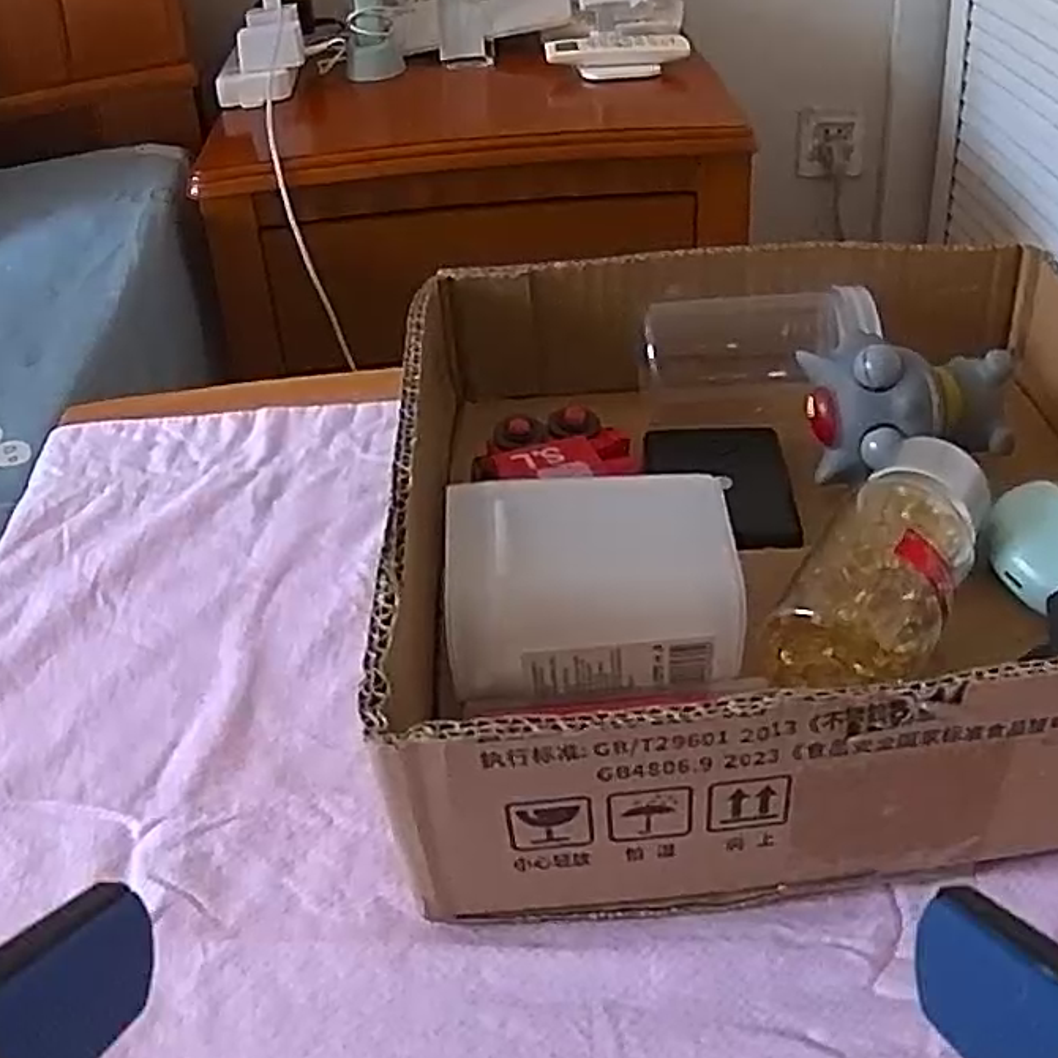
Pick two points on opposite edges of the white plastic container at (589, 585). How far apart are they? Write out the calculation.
True span ~ 8.3 cm
Opposite edges: (444, 597), (744, 580)
Span in the image = sqrt((744 - 444)**2 + (597 - 580)**2) = 300 px
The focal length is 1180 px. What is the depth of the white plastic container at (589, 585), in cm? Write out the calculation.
Distance = focal length * true span / span in the image = 1180 * 8.3 / 300 = 32.6 cm
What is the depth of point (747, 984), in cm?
29.5
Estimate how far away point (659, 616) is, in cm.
32.1
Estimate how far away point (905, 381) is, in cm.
38.8
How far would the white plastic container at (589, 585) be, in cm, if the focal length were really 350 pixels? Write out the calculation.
Distance = focal length * true span / span in the image = 350 * 8.3 / 300 = 9.7 cm
